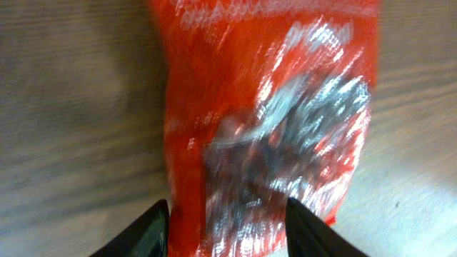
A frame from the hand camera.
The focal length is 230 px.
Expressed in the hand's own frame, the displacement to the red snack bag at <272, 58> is 16 mm right, 59 mm up and 13 mm forward.
